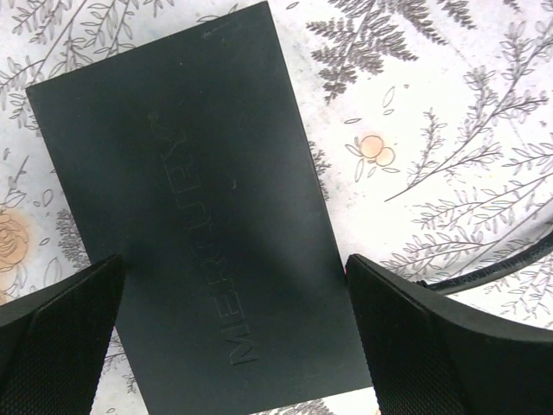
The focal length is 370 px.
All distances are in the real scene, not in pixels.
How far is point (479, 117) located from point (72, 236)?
0.193 meters

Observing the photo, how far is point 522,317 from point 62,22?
0.249 meters

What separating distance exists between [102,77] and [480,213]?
6.71 inches

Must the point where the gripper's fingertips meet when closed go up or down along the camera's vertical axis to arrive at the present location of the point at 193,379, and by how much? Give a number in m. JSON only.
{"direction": "down", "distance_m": 0.053}

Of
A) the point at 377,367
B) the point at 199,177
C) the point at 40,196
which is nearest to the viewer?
the point at 377,367

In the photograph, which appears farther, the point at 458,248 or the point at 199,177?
the point at 458,248

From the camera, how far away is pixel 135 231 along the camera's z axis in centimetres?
14.6

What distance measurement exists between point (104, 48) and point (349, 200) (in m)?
0.129

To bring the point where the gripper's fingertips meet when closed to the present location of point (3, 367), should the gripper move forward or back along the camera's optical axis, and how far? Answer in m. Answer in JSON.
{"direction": "back", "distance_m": 0.082}

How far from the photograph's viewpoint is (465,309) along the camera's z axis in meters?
0.093

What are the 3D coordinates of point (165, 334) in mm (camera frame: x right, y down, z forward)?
(-47, 54, 153)

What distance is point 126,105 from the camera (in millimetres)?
138

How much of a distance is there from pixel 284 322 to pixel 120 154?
0.311ft

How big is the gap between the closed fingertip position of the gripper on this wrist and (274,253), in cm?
1.5

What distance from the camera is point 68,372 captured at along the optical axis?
0.308 ft

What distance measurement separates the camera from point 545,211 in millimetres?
175

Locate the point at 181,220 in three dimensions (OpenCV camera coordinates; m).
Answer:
(-0.038, 0.005, 0.146)

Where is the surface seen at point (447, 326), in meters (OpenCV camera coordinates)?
(0.036, 0.025, 0.081)

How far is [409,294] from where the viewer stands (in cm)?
10.3

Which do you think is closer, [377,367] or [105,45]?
[377,367]

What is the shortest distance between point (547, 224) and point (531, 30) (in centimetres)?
8.3

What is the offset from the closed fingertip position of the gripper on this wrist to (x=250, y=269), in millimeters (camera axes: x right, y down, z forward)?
(5, 5, 2)

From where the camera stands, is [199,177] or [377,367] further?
[199,177]

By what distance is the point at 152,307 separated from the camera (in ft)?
0.494

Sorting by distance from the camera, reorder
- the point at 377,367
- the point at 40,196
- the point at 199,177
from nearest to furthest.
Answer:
the point at 377,367 → the point at 199,177 → the point at 40,196

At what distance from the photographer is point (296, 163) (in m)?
0.146

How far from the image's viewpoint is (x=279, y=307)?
15.2 centimetres
